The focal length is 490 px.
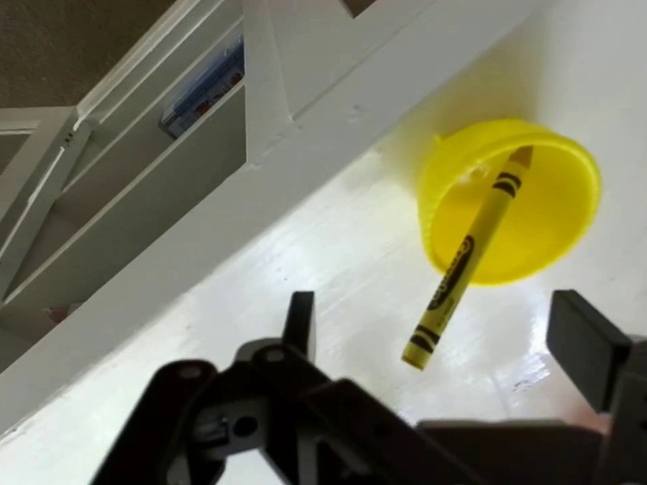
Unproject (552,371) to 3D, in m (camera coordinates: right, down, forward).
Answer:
(0.139, 0.078, 0.293)

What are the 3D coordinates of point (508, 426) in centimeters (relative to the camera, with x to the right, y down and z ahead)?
(3.6, 3.6, 9.5)

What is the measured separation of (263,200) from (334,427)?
127 mm

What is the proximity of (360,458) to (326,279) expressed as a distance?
13.1 cm

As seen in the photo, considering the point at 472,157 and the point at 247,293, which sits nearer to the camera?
the point at 472,157

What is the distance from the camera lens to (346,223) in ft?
0.628

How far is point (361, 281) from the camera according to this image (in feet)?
0.703

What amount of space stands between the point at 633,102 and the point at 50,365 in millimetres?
285

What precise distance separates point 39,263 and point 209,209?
692 millimetres

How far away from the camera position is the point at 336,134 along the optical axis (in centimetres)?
19.0

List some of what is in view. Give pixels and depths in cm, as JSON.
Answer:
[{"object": "white worktop", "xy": [340, 256], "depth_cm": 20.3}, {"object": "yellow bowl", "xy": [549, 215], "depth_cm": 17.0}]

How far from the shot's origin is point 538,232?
17.3cm

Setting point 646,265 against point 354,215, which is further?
point 646,265

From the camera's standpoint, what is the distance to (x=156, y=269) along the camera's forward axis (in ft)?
0.765

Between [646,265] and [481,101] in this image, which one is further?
[646,265]

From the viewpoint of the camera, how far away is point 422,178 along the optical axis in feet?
0.577

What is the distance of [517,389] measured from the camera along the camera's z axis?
0.298m

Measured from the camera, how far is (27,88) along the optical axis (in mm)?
1150
